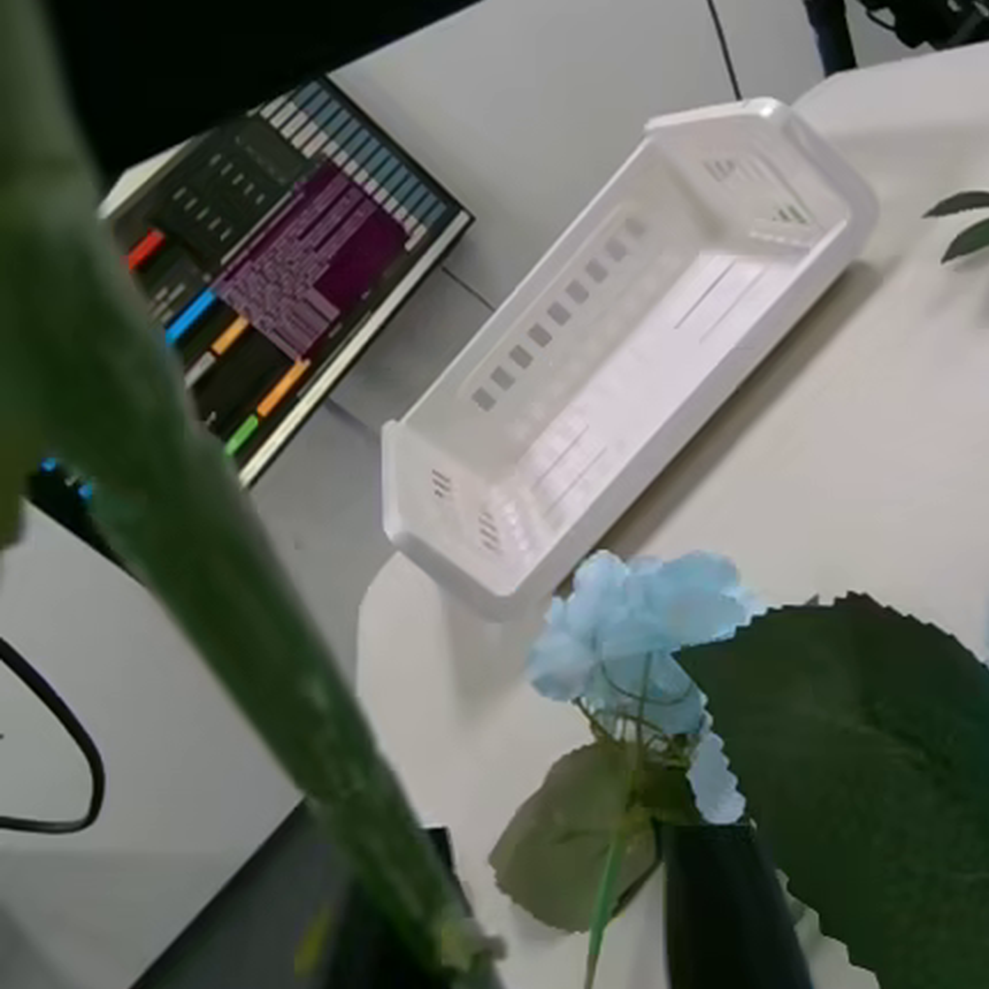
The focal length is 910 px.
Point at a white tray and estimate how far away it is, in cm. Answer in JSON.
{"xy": [707, 247], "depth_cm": 78.8}
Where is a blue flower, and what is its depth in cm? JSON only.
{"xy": [619, 640], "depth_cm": 36.5}
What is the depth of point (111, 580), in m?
2.320
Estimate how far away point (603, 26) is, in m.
2.261
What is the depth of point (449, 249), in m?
2.205
